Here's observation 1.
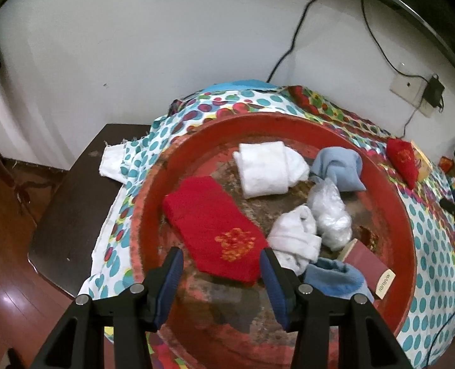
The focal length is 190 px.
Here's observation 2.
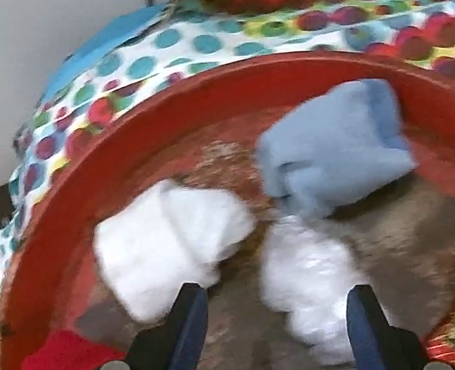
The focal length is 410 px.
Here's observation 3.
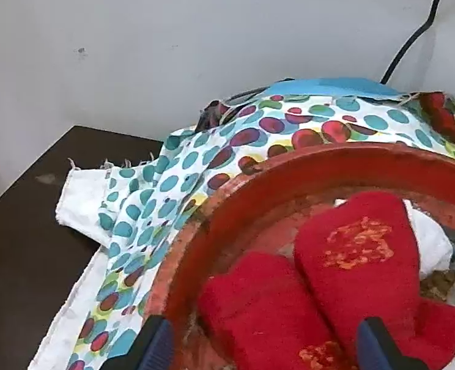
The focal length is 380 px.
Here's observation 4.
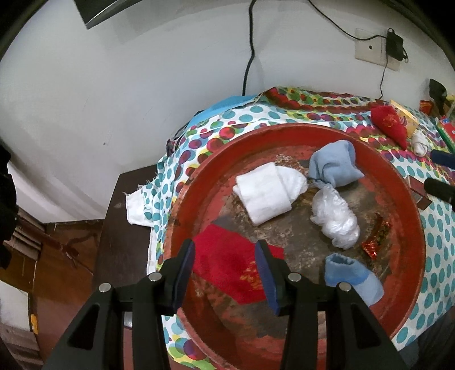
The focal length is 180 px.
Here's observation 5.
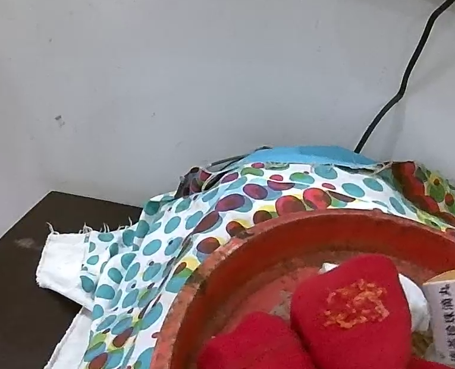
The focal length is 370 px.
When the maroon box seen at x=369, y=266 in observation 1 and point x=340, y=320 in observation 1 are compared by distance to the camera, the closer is point x=340, y=320 in observation 1.
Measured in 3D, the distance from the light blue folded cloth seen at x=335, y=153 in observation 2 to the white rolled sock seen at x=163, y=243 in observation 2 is 94 mm.
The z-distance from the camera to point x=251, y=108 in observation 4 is 294 mm.
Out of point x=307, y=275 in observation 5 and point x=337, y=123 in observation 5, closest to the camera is point x=307, y=275 in observation 5.
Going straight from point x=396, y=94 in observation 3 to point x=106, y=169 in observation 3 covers 407 mm.
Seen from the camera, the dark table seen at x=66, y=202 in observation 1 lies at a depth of 347 mm.
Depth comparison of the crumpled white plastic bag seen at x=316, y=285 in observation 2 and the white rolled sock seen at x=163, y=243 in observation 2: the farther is the white rolled sock.
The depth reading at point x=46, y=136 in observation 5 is 583 mm.
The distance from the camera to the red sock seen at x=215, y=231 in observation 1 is 141 mm.
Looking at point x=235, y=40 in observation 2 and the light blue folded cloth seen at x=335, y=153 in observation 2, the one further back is point x=235, y=40 in observation 2.
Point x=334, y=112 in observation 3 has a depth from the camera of 341 mm.
